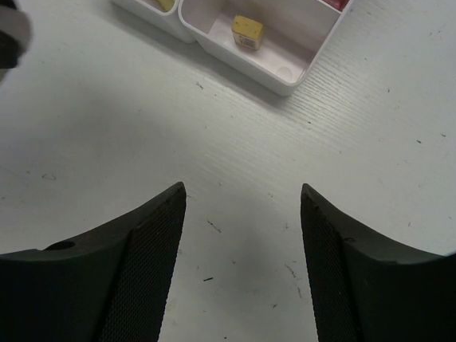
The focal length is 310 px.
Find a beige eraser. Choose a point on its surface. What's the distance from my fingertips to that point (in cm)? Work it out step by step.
Where the fingertips would meet: pixel (242, 190), depth ≈ 14.9 cm
Beige eraser: pixel (247, 30), depth ≈ 23.4 cm
Ahead = object depth − fingertip depth = 23.4 − 14.9 = 8.5 cm
Right of the fingertips ≈ 0.0 cm
Down from the fingertips ≈ -11.0 cm
Total distance = √(ahead² + right² + down²) = √(8.5² + 0.0² + (-11.0)²) = 13.9 cm
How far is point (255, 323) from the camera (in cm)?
28.6
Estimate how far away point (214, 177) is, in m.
0.279
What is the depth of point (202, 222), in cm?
28.2
